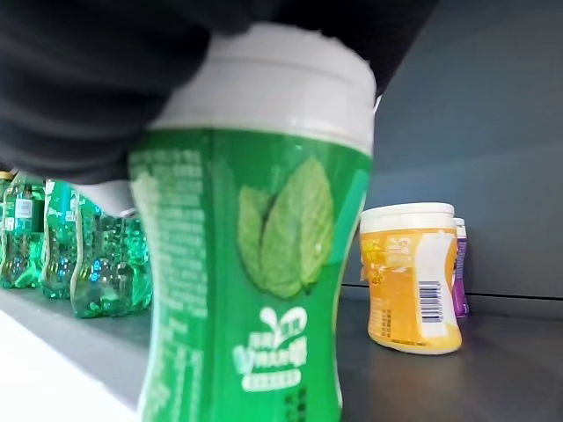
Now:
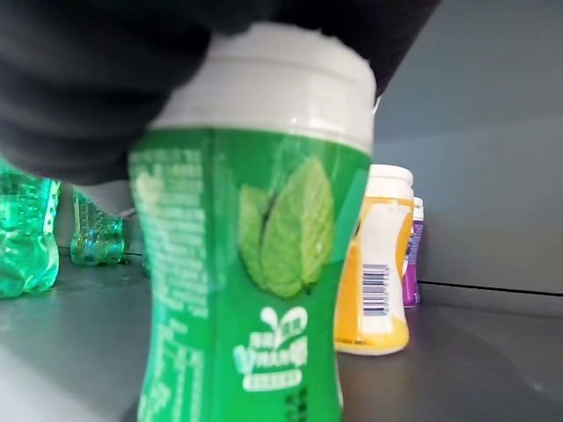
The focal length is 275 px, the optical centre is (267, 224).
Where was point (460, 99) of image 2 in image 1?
[492, 127]
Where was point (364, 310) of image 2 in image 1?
[422, 318]
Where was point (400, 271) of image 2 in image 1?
[450, 285]
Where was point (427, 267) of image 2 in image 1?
[474, 280]
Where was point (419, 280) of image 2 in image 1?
[467, 292]
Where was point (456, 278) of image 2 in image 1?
[504, 289]
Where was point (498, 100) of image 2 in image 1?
[528, 126]
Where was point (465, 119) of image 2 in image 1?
[499, 144]
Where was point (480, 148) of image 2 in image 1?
[515, 169]
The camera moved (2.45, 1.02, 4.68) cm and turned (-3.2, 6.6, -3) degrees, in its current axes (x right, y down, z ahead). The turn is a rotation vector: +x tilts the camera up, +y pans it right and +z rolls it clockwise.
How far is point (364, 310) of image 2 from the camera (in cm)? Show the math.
Match in image 1: (422, 318)
Lens distortion: small
With the camera's turn undone = (422, 318) rotated by (3.2, -6.6, 3) degrees = (376, 303)
Parallax in x = 376 - 364 = 12 px
Pixels from centre = 376 - 267 = 109 px
Depth = (focal length * move right - pixels from centre * move ahead) / parallax = (275 * 2.45 - 109 * 4.68) / 12 = (673.75 - 510.12) / 12 = 163.63 / 12 = 13.6 cm
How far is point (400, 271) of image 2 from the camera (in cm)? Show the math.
Match in image 1: (450, 285)
Lens distortion: small
With the camera's turn undone = (450, 285) rotated by (3.2, -6.6, 3) degrees = (403, 274)
Parallax in x = 403 - 400 = 3 px, too small to triangulate
Depth ≈ 14.0 cm
